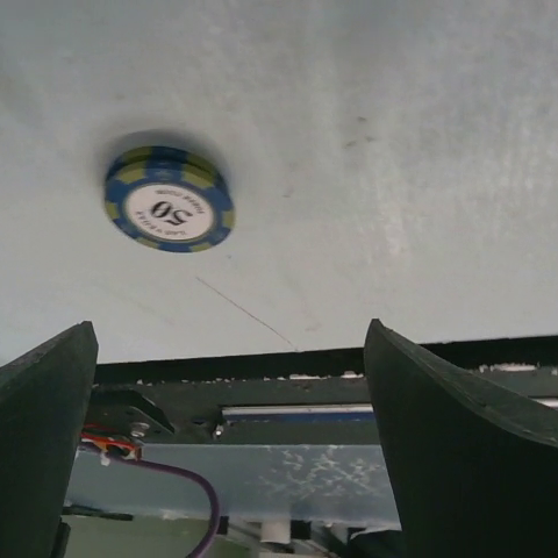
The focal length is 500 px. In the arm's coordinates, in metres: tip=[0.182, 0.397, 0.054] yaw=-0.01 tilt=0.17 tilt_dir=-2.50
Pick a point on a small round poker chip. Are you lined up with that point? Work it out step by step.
Small round poker chip: pixel (166, 198)
Spot straight below the gripper: (245, 228)
Gap right in the picture ≈ -0.022 m
Gap up in the picture ≈ 0.024 m
Picture right, in the arm's axes = (cos(yaw), sin(yaw)) = (cos(-0.01), sin(-0.01)) = (1.000, -0.010)
Picture up, in the arm's axes = (-sin(yaw), cos(yaw)) = (0.010, 1.000)
Move = gap right × picture right + gap up × picture up = -0.022 × (1.000, -0.010) + 0.024 × (0.010, 1.000) = (-0.022, 0.024) m
Target = tip + move = (0.182, 0.397) + (-0.022, 0.024) = (0.160, 0.421) m
Distance to move = √((-0.022)² + 0.024²) = 0.033 m
Lined up (within 0.02 m)? 0.033 ≥ 0.02, so no
